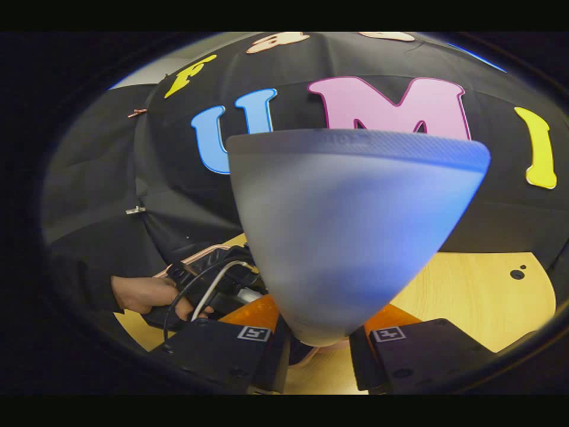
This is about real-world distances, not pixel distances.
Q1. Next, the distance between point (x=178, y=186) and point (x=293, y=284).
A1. About 71.3 centimetres, straight-line.

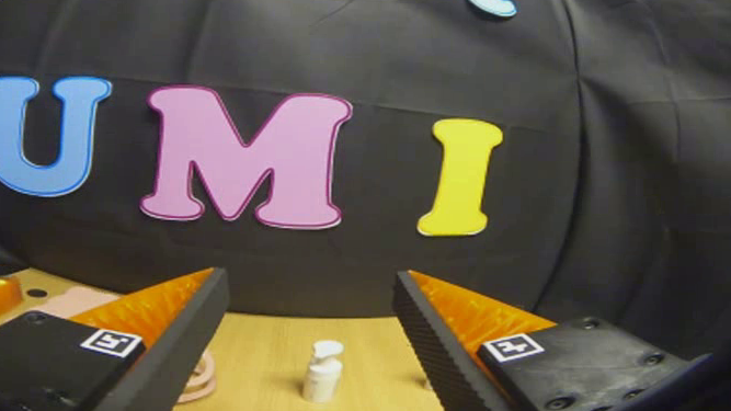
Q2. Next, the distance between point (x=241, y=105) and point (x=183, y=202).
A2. About 21.8 centimetres, straight-line.

